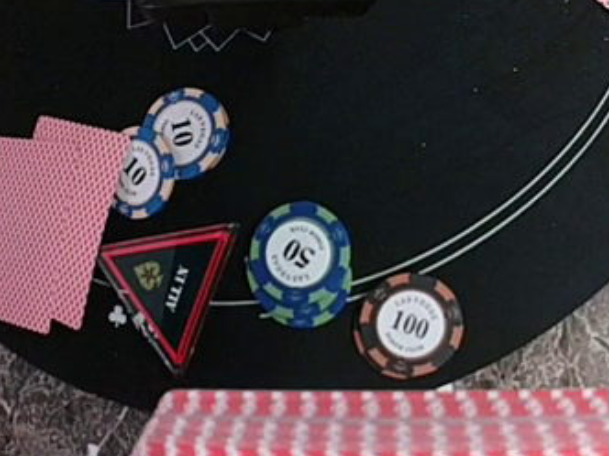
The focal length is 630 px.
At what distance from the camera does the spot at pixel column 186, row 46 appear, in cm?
27.4 centimetres
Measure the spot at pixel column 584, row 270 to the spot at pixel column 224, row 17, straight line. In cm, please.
16.4 centimetres
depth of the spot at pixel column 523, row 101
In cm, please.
23.9 centimetres
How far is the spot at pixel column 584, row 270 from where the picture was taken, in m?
0.229 metres
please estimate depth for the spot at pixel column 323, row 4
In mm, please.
160 millimetres
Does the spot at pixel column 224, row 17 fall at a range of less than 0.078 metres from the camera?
Nope
